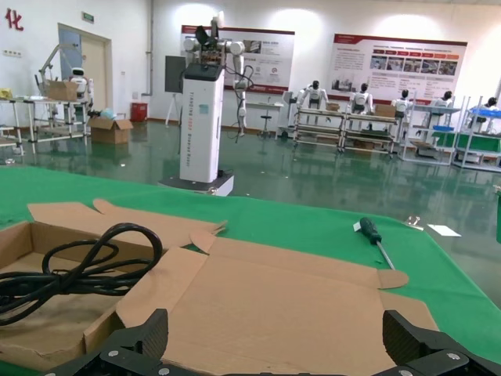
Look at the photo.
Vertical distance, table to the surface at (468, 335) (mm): 0
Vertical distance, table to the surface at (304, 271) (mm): 48
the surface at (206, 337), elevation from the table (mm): 47
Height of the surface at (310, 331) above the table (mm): 42
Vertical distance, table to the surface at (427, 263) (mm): 0
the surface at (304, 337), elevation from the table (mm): 42
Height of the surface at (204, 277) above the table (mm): 54
